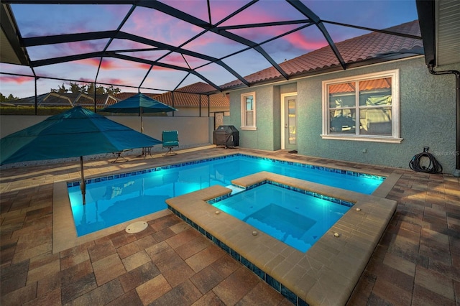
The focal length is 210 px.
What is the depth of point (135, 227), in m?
3.268
